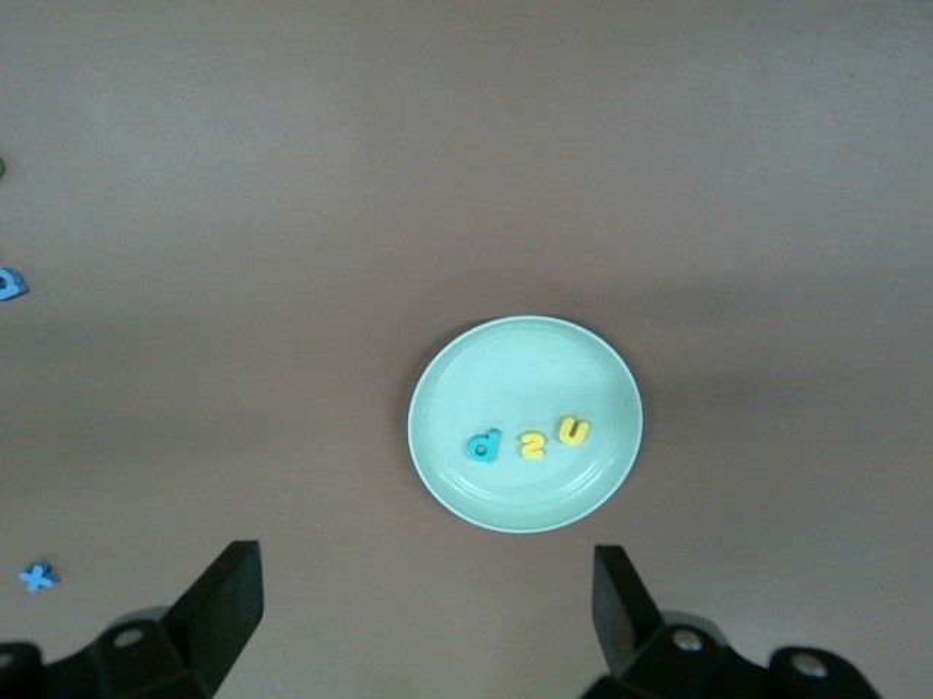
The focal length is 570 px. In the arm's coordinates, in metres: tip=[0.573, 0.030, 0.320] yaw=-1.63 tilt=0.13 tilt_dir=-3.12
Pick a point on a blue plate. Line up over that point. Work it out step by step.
Blue plate: pixel (522, 377)
Spot straight below the gripper: (449, 331)
Error right in the image ≈ 0.062 m
Error up in the image ≈ -0.040 m
Image right, in the arm's axes = (cos(yaw), sin(yaw)) = (cos(-1.63), sin(-1.63)) = (-0.059, -0.998)
Image up, in the arm's axes = (-sin(yaw), cos(yaw)) = (0.998, -0.059)
Move = error right × image right + error up × image up = 0.062 × (-0.059, -0.998) + (-0.040) × (0.998, -0.059) = (-0.044, -0.060) m
New position = tip + move = (0.573, 0.030) + (-0.044, -0.060) = (0.529, -0.030) m
Length of the move = √((-0.044)² + (-0.060)²) = 0.074 m
Lined up before the move (within 0.02 m)? 0.074 ≥ 0.02, so no
